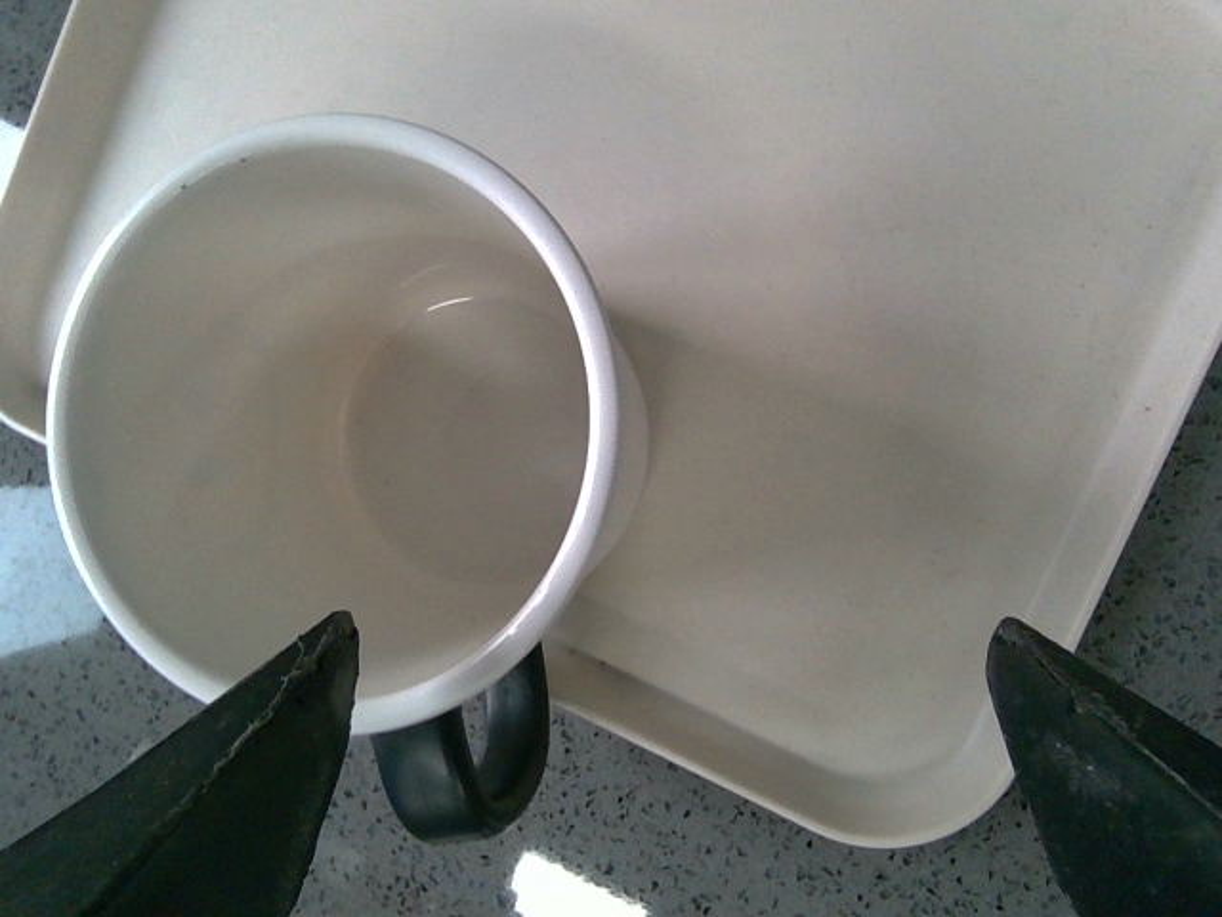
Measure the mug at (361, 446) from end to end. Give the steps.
Actual span ~ 9.0 cm
Opposite edges: (204, 700), (522, 187)
Span in the image = sqrt((522 - 204)**2 + (700 - 187)**2) = 604 px
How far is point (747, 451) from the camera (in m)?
0.19
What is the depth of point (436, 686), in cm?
11.1
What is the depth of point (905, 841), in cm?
17.4
